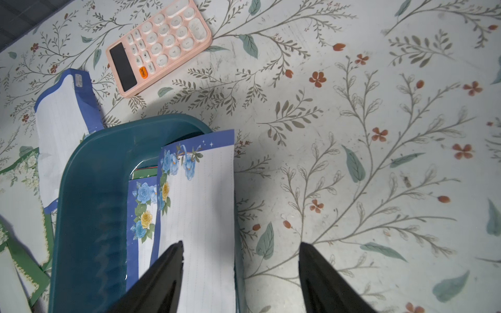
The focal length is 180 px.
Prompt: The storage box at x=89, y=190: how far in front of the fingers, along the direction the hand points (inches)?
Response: About 3.3 inches.

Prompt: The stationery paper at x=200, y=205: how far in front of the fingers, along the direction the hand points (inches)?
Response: About 1.9 inches.

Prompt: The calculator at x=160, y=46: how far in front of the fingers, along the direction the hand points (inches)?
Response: About 8.0 inches.

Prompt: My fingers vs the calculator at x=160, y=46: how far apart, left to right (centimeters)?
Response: Left by 11.1 centimeters.

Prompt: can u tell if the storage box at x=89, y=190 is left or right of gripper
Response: Left.

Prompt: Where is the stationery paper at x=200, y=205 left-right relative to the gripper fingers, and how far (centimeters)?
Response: Left by 3.6 centimeters.

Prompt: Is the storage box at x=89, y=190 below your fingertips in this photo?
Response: No.

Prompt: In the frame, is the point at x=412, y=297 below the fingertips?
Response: Yes.

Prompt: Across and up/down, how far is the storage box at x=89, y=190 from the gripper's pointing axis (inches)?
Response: Left by 6.3 inches; down by 1.0 inches.

